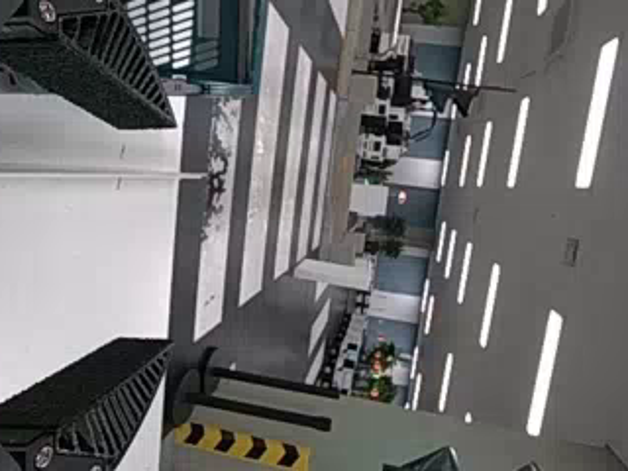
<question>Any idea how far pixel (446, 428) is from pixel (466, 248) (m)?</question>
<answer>6.35</answer>
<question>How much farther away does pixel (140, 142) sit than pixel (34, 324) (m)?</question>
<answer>0.14</answer>
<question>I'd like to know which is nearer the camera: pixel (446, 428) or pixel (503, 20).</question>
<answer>pixel (446, 428)</answer>
